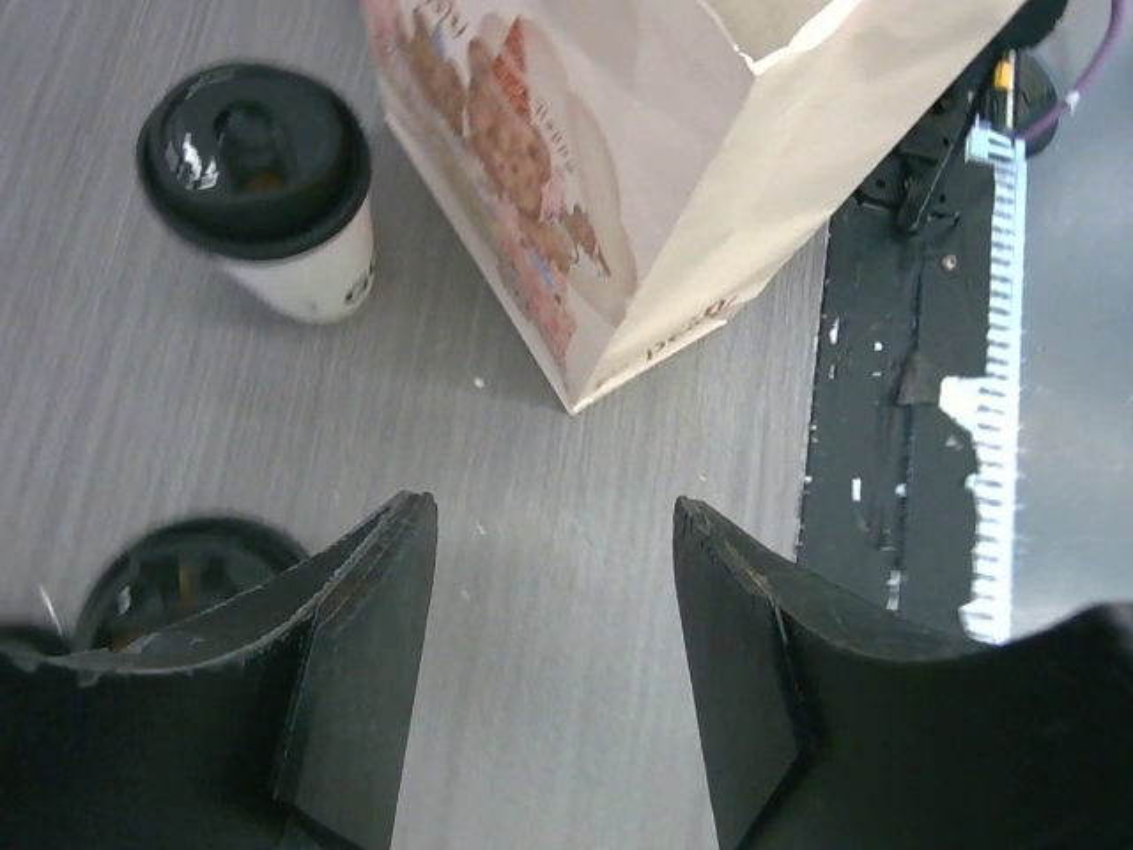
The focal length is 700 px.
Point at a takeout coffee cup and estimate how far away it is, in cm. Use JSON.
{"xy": [254, 154], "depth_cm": 26.5}
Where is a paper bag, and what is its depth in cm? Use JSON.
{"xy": [631, 158], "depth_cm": 18.8}
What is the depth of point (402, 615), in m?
0.122
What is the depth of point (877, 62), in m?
0.168
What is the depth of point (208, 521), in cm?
24.9
